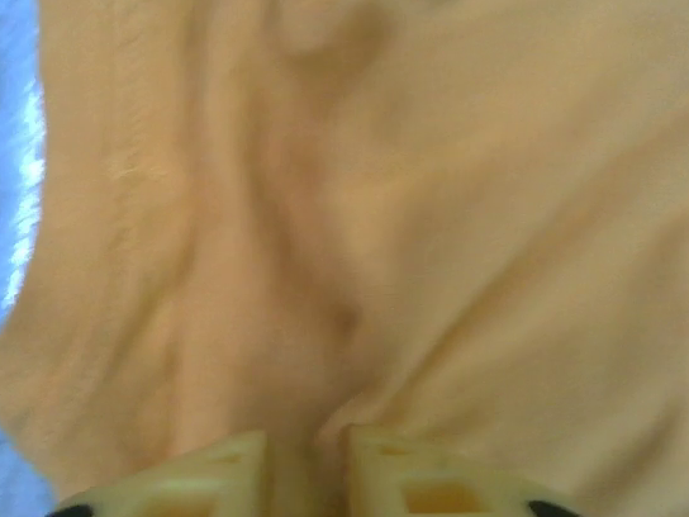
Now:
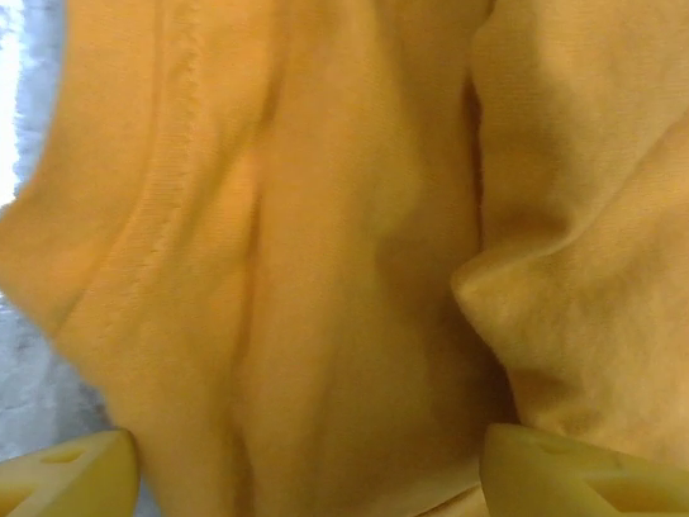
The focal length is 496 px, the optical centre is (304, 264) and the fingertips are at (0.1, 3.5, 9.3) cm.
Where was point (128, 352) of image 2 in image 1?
[66, 453]
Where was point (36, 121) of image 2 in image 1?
[20, 271]
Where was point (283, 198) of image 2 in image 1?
[192, 333]
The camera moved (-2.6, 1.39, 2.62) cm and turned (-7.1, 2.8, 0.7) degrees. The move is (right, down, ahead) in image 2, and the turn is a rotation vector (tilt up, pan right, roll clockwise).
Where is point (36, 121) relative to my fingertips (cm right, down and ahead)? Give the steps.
Match in image 1: (20, 271)
Lens distortion: small
With the camera's turn undone = (20, 271) rotated by (7.1, -2.8, -0.7) degrees = (-15, 212)
Disparity in y = 212 − 121 = 91 px
Pixels from centre = 212 − 264 = -52 px
Depth = (focal length × move down − pixels from centre × move ahead) ÷ disparity = (496 × 1.39 − (-52) × 2.62) ÷ 91 = (689.44 − (-136.24)) ÷ 91 = 825.68 ÷ 91 = 9.1 cm
Right of the camera = (x − centre x) × depth ÷ focal length = (36 − 304) × 9.1 ÷ 496 = -4.9 cm
Down from the camera = (y − centre y) × depth ÷ focal length = (121 − 264) × 9.1 ÷ 496 = -2.6 cm
Offset = (right, down, depth) − fingertips = (-4.9, -2.6, 9.1) − (0.1, 3.5, 9.3) = (-5.0, -6.1, -0.2) cm
Between the fingers? no
